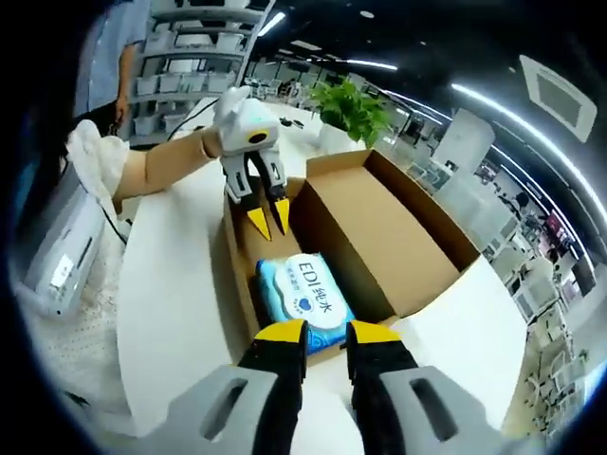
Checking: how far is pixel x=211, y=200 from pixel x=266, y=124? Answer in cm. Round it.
They're about 25 cm apart.

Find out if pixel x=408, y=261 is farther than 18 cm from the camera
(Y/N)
Y.

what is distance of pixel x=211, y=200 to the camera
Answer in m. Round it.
Roughly 0.37 m.

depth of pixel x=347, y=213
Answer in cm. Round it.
Somewhere near 31 cm.

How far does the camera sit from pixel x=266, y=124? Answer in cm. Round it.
Close to 18 cm.

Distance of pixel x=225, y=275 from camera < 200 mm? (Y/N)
N.

